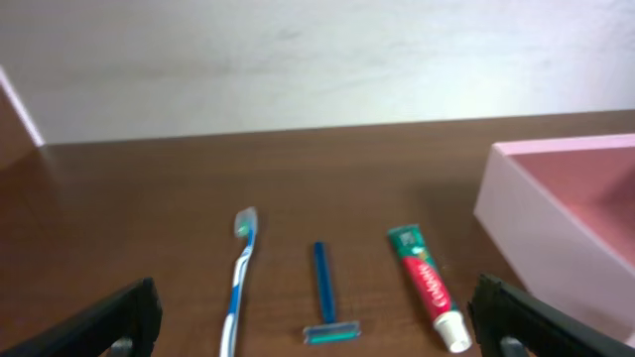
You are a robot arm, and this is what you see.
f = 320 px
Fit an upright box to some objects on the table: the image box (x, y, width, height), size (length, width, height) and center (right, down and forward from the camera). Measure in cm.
- blue razor: [304, 242, 57, 102]; [10.8, 4.3, 1.7]; [0.1, 10.3, 29.6] cm

